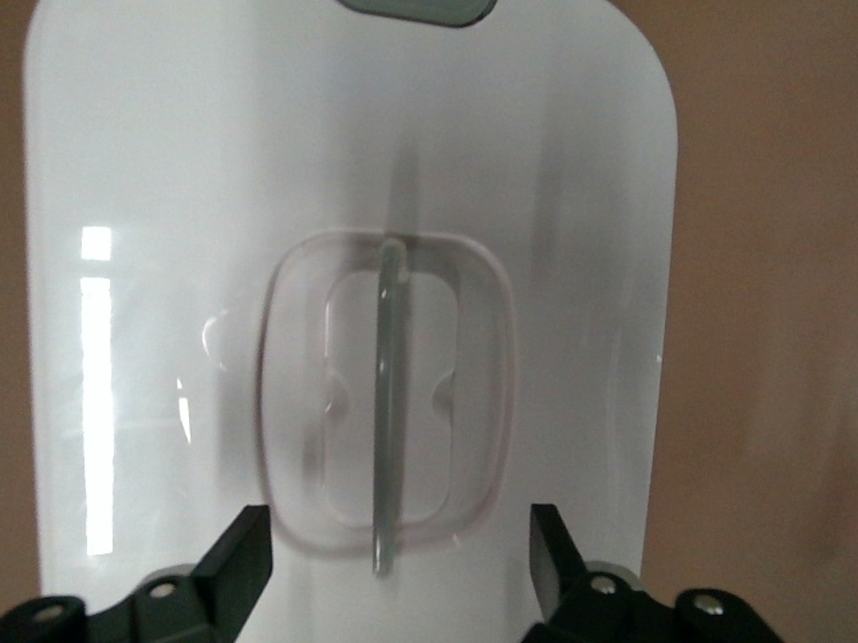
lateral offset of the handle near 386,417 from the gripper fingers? Left 1.0 centimetres.
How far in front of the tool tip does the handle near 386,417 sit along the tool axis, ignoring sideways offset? 6.8 centimetres.
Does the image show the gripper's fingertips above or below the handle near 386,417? Below.
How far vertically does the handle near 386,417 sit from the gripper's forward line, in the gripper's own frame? Up 1.6 centimetres.
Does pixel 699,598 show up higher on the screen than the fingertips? No.
